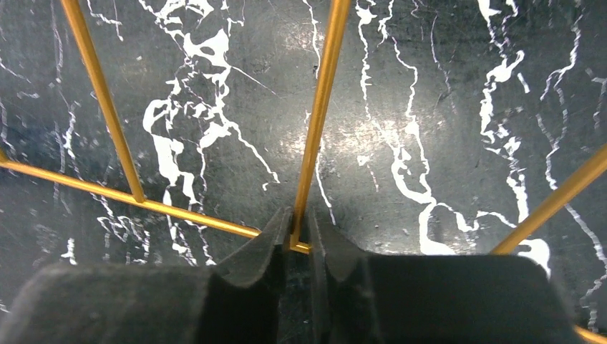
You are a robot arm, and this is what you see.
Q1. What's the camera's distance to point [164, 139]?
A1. approx. 7.2 in

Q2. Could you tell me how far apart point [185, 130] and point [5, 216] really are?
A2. approx. 5.0 in

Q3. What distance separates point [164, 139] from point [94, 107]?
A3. approx. 2.0 in

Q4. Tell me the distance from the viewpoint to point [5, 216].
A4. approx. 7.5 in

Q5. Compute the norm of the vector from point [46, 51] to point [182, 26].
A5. approx. 3.5 in

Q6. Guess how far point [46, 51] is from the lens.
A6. approx. 7.6 in

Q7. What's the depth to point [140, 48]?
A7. approx. 7.4 in

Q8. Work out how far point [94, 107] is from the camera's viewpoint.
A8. approx. 7.4 in

